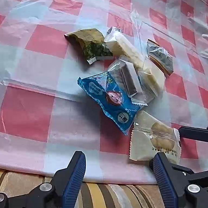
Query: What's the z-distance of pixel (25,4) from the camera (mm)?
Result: 230mm
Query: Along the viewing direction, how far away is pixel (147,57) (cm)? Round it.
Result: 27cm
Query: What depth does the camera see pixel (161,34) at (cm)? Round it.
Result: 36cm
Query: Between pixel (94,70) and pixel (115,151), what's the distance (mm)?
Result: 109mm
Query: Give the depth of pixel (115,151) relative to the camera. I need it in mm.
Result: 181mm
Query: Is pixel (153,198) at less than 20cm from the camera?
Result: yes
